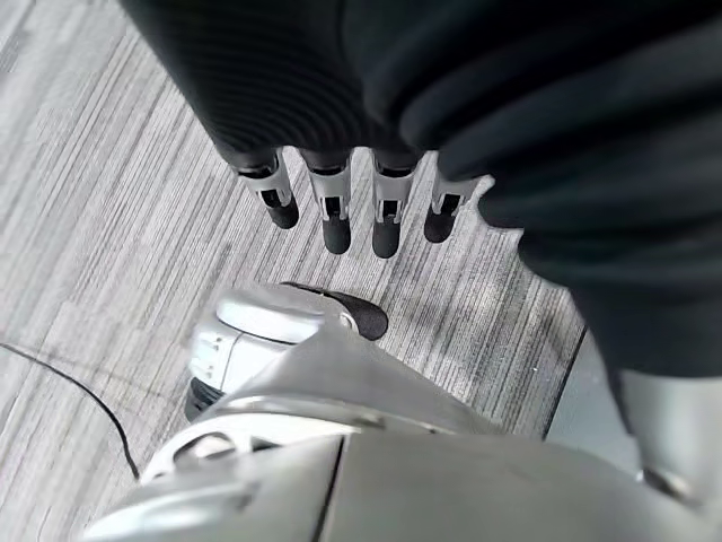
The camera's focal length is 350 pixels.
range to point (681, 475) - 10.1 centimetres
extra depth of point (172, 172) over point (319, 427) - 39.1 centimetres
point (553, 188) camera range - 6.8 centimetres
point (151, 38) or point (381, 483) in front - Point (151, 38)
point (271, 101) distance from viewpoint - 7.2 centimetres
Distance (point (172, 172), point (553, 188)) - 57.5 centimetres
